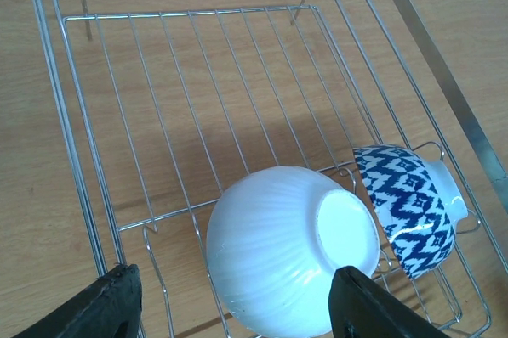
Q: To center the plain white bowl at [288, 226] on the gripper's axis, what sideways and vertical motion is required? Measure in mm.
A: Go 29 millimetres right and 40 millimetres down.
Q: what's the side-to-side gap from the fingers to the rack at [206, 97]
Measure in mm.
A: 32 millimetres left, roughly.
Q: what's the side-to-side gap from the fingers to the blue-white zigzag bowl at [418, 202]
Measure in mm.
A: 125 millimetres right, roughly.
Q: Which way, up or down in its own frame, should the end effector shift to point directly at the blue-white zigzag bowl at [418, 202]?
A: You'd move down.
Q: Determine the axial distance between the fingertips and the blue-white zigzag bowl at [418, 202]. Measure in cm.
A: 12.5 centimetres in the pointing direction.
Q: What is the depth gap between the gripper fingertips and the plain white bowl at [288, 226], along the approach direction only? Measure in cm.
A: That'd be 8.4 centimetres.
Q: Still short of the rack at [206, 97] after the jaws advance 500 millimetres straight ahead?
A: No
